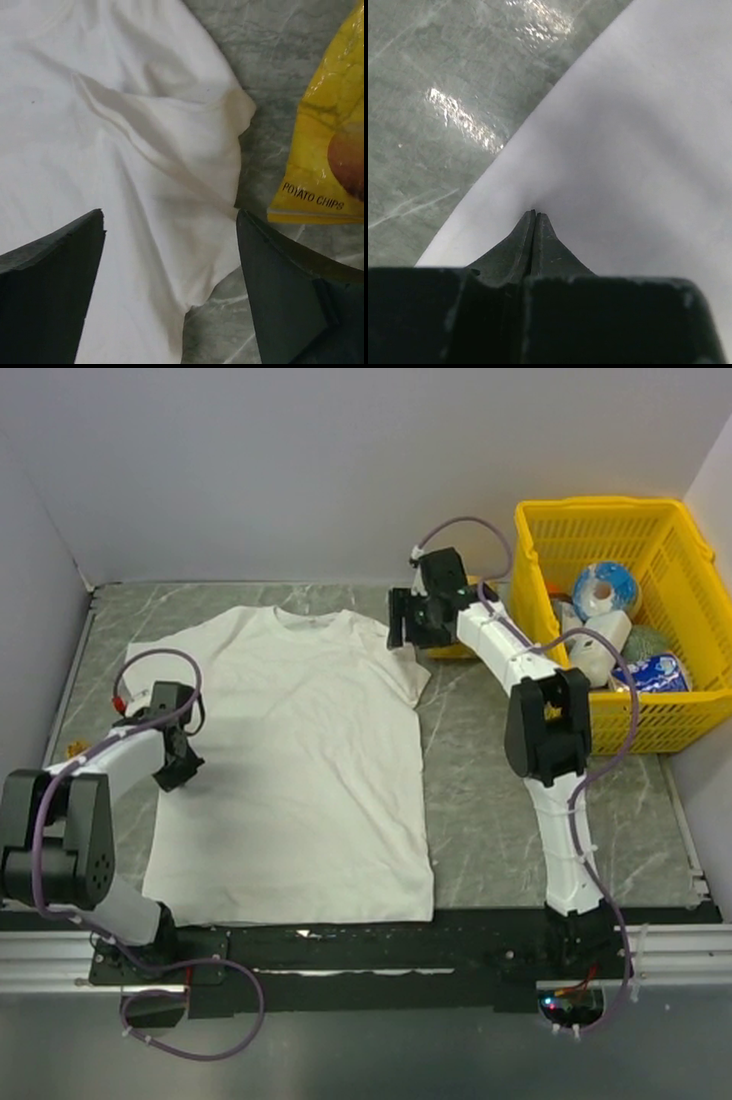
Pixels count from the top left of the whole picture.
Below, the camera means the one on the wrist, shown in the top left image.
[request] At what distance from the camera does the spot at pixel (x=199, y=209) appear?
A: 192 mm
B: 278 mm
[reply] A
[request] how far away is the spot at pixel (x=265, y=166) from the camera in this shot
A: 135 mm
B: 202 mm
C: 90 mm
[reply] B
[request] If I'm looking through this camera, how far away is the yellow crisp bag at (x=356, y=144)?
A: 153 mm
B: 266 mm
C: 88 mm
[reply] A
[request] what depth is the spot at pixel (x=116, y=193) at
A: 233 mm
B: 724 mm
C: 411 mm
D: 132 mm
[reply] A
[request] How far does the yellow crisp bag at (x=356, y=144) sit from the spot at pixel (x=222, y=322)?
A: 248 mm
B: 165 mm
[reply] B
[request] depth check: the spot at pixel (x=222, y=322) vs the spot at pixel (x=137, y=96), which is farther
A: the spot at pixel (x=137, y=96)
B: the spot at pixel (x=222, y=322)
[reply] B
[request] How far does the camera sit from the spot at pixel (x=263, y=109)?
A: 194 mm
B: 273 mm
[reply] A
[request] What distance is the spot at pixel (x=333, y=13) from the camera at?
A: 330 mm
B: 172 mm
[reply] B
